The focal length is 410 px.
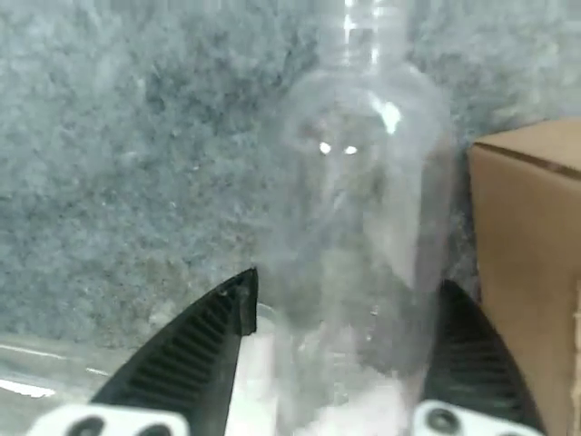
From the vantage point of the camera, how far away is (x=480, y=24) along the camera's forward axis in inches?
4.45

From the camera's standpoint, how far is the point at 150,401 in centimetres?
8.2

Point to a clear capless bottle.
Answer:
[363,209]

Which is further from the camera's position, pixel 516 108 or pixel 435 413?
pixel 516 108

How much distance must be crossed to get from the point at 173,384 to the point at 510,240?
0.297 feet

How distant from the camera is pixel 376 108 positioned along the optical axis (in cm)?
10.6

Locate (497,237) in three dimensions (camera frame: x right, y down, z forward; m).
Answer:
(0.056, 0.005, 0.116)

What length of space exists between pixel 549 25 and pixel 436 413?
0.108 metres

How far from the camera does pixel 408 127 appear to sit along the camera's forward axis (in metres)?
0.109

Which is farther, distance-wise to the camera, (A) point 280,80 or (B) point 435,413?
(A) point 280,80

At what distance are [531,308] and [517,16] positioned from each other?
3.11 inches

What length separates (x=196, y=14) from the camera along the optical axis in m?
0.110

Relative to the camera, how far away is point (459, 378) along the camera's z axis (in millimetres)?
88

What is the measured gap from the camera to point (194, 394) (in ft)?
0.287

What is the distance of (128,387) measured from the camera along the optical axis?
85 mm

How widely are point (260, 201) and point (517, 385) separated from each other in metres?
0.081

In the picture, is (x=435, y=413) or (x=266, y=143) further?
(x=266, y=143)

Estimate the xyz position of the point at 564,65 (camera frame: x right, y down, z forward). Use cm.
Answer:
(7.6, -4.4, 11.8)
